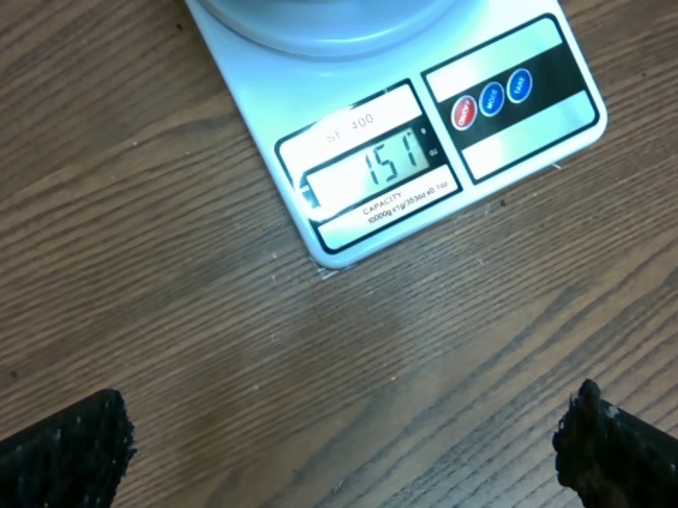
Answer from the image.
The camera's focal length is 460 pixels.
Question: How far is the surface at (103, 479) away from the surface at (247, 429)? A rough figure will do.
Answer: 13 centimeters.

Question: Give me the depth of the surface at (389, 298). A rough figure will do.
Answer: 22 centimeters.

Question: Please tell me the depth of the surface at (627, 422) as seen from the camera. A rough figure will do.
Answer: 8 centimeters.

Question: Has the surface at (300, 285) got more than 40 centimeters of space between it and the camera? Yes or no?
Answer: No.

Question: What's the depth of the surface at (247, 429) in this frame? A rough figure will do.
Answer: 21 centimeters.

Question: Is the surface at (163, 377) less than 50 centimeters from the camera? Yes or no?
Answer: Yes.

